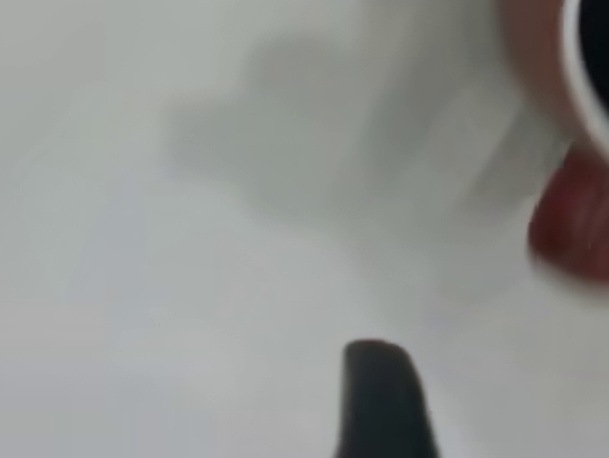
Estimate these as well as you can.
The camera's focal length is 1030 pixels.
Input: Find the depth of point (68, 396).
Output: Its depth is about 0.351 m.
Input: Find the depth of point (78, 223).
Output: Its depth is about 0.329 m.
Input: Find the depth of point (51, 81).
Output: Its depth is about 0.313 m.
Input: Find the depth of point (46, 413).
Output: Its depth is about 0.354 m.
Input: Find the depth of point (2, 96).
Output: Its depth is about 0.316 m.
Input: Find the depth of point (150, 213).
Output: Its depth is about 0.325 m.
